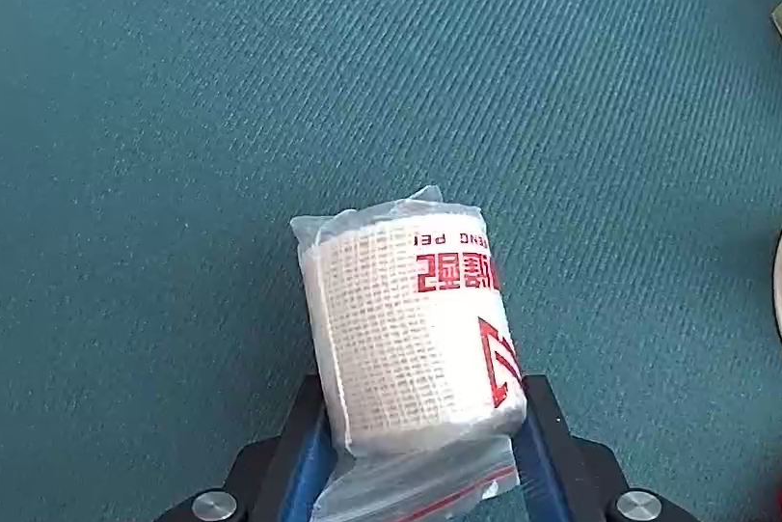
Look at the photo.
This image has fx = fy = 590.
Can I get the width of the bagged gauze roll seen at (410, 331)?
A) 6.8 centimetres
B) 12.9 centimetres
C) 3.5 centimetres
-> C
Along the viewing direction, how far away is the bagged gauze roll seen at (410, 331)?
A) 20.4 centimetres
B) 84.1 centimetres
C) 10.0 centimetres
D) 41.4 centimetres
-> C
